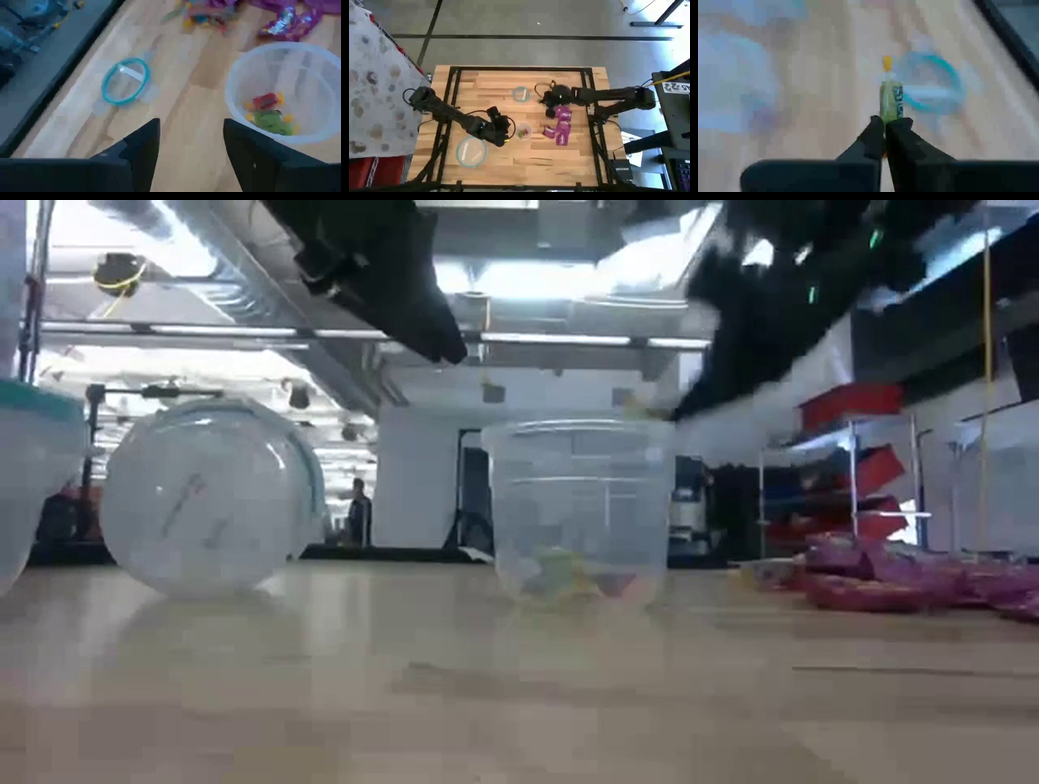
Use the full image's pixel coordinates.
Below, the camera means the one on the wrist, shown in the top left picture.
> Tell which is farther away: the surface at <20, 72> or the surface at <167, 30>.
the surface at <20, 72>
> Find the depth of the surface at <32, 86>. (in cm)
173.3 cm
> Which of these two is further from the camera: the surface at <221, 98>, the surface at <122, 35>?
the surface at <122, 35>
> How far away does the surface at <74, 122> sit from the point where this was shot in cm?
33.4 cm
> What is the distance between the camera and the surface at <109, 64> in cm?
38.1 cm
> Estimate, in the real 3D scene, the distance from the surface at <74, 122> to the surface at <167, 30>. (in cm)
26.8 cm
